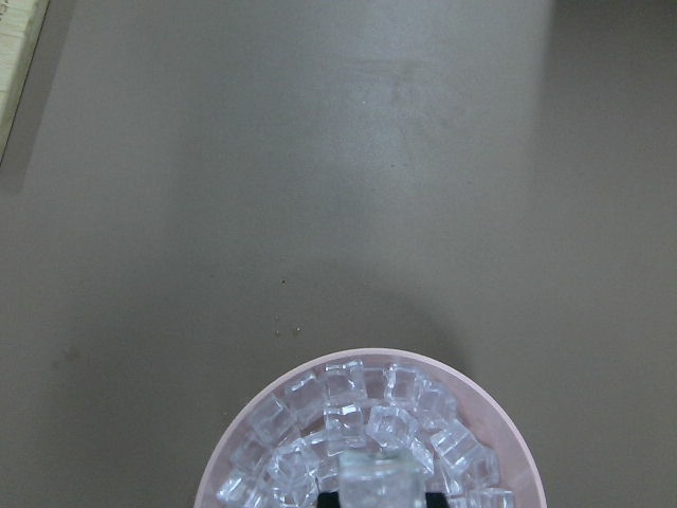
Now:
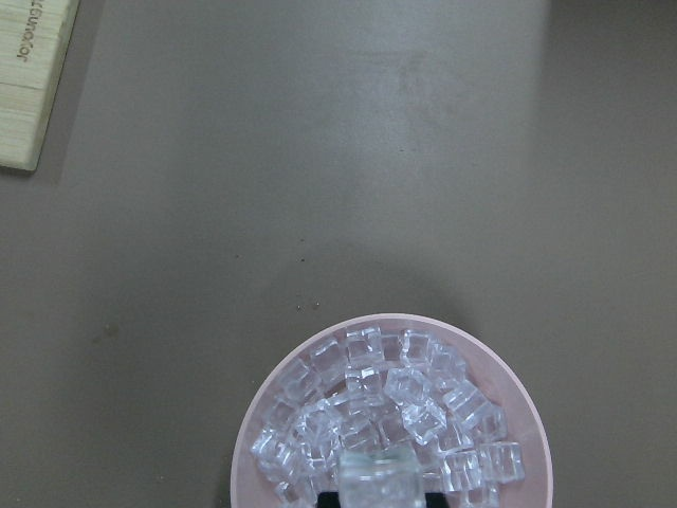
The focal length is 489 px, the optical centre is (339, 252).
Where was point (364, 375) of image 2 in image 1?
[345, 411]
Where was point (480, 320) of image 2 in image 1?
[473, 349]
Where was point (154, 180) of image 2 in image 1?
[125, 191]
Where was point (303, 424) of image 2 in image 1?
[275, 467]
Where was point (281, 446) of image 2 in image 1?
[251, 492]
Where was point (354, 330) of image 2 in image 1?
[335, 364]
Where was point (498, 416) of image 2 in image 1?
[490, 460]
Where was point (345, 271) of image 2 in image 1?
[329, 294]
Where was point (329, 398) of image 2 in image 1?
[306, 437]
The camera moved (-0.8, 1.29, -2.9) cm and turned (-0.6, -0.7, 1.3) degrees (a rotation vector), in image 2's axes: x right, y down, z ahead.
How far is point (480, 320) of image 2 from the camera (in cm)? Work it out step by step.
Same point in image 1: (473, 349)
Lens distortion: small
Without the rotation = (473, 349) rotated by (0.6, 0.7, -1.3) degrees = (481, 341)
Shift in y = 341 - 320 = 21 px
Pixels from centre = 341 - 252 = 89 px
Depth = (focal length * move down - pixels from centre * move ahead) / shift = (489 * 1.29 - 89 * (-2.9)) / 21 = (630.81 - (-258.1)) / 21 = 888.91 / 21 = 42.3 cm
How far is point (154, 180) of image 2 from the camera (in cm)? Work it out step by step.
Same point in image 1: (125, 191)
Lens distortion: small
Without the rotation = (125, 191) rotated by (0.6, 0.7, -1.3) degrees = (130, 191)
Shift in x = 130 - 154 = -24 px
Pixels from centre = 130 - 339 = -209 px
Depth = (focal length * move right - pixels from centre * move ahead) / shift = (489 * (-0.8) - (-209) * (-2.9)) / (-24) = (-391.2 - 606.1) / (-24) = -997.3 / (-24) = 41.6 cm
